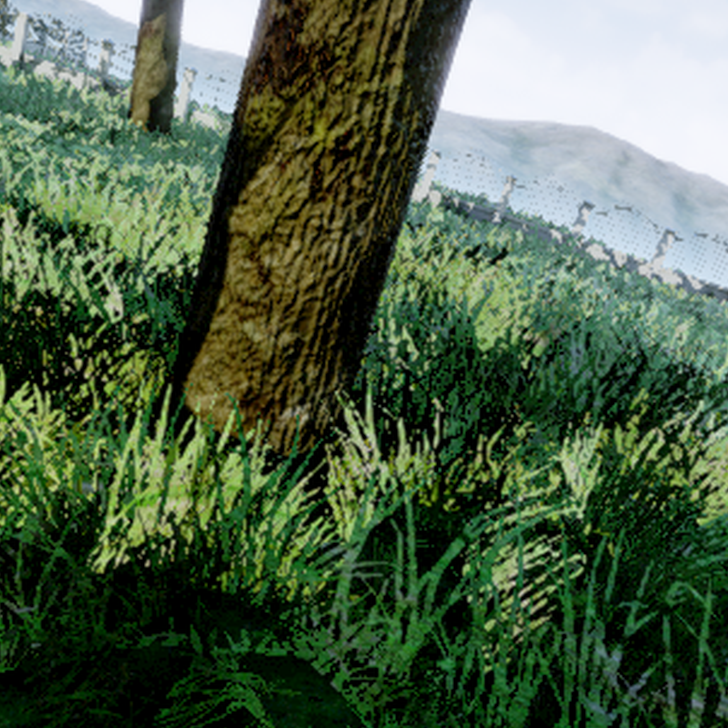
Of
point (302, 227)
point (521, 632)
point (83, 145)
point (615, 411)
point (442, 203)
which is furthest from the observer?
point (442, 203)

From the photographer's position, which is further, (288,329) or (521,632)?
(288,329)

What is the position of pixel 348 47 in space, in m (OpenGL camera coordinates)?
(-0.07, 1.27, -3.22)

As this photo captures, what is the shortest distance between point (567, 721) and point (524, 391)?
4090 millimetres

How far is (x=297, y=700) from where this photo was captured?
2.59 metres

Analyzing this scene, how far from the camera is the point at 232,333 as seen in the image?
12.1ft

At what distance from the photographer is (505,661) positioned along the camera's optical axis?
2.83m

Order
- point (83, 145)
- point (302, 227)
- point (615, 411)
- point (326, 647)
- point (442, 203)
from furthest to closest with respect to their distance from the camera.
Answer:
1. point (442, 203)
2. point (83, 145)
3. point (615, 411)
4. point (302, 227)
5. point (326, 647)

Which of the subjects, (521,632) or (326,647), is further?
(521,632)

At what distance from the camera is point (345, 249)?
11.7ft

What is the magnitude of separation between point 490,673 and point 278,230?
82.8 inches

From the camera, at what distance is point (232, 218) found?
141 inches

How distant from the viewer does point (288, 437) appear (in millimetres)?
3881

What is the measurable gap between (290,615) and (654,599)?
6.40 feet

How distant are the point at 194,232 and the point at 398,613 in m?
6.14

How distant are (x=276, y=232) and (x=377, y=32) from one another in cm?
91

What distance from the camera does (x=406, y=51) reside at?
10.8 ft

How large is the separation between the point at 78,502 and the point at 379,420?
225cm

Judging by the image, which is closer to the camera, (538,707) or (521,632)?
(538,707)

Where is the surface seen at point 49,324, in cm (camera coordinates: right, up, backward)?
(-181, 22, -435)

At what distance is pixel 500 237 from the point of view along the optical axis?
22207 millimetres

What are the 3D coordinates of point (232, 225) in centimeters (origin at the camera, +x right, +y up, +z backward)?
(-62, 63, -359)

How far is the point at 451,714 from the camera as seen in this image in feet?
8.64
